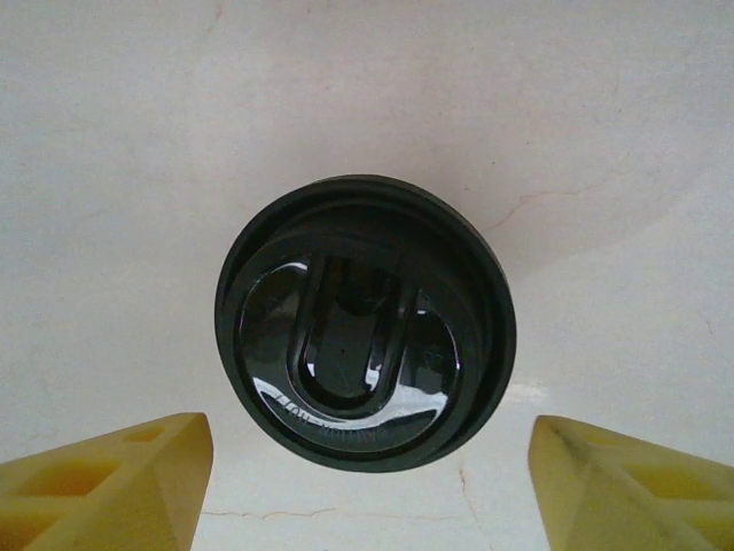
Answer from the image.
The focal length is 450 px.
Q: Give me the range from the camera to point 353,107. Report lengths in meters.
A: 0.204 m.
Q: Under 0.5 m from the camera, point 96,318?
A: Yes.
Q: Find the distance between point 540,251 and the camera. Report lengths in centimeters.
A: 20.1 cm.
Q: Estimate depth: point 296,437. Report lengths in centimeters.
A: 13.5 cm.
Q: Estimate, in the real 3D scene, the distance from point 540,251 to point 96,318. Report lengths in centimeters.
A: 24.7 cm.
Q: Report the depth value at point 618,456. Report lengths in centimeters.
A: 7.3 cm.
